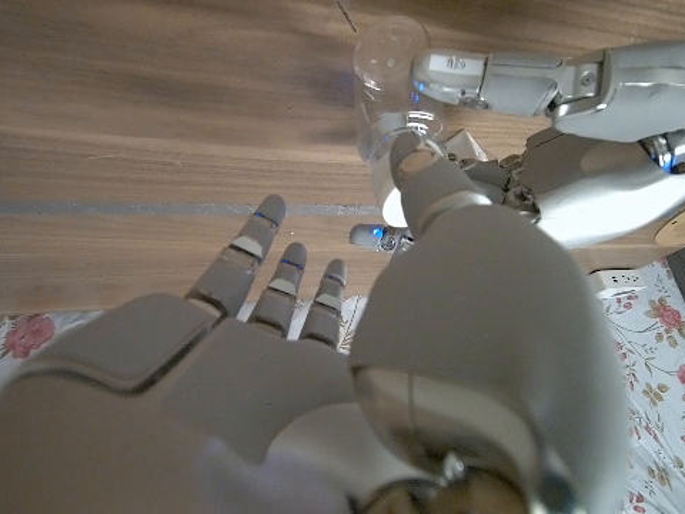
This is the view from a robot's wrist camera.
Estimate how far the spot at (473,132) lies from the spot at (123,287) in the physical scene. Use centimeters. 49.6
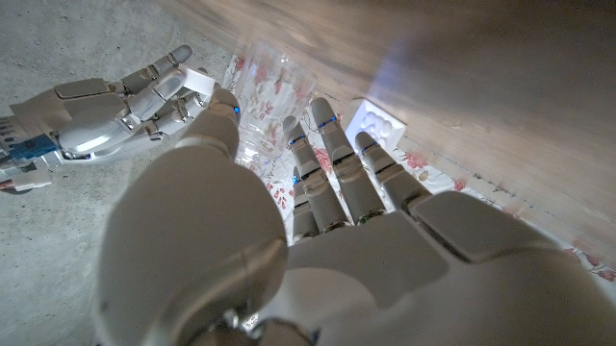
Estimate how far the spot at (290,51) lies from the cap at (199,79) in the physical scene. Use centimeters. 10.9
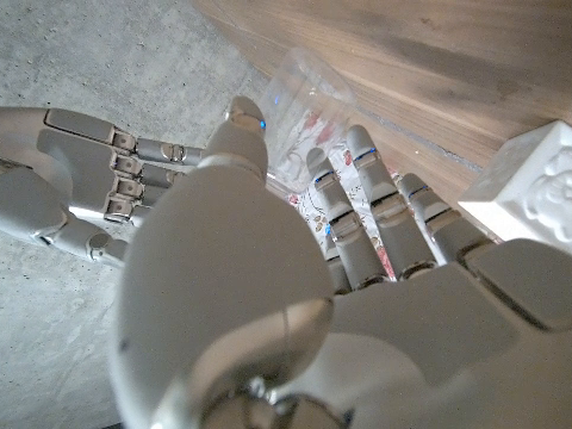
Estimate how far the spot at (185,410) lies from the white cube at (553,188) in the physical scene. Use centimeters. 18.1
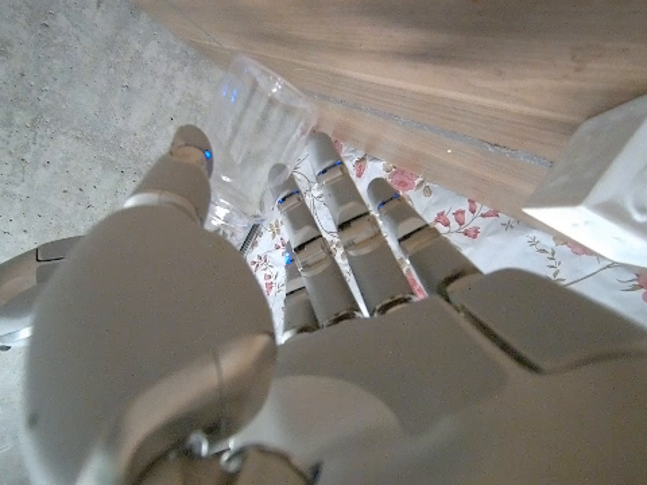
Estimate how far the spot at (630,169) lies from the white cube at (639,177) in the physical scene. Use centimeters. 0.4
